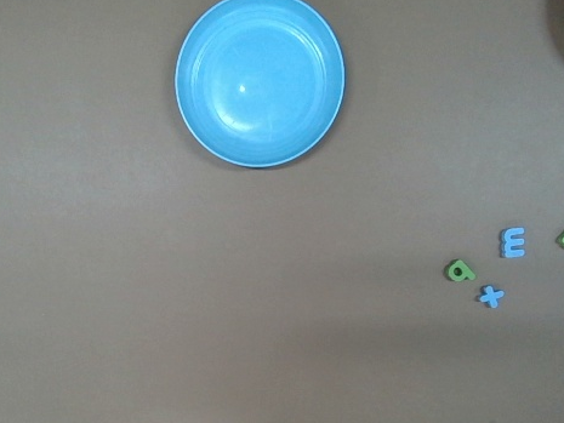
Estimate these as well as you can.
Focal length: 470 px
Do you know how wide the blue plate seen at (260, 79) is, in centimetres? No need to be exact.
Looks like 20 cm.
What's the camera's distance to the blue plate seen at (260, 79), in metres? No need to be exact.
The depth is 0.57 m.
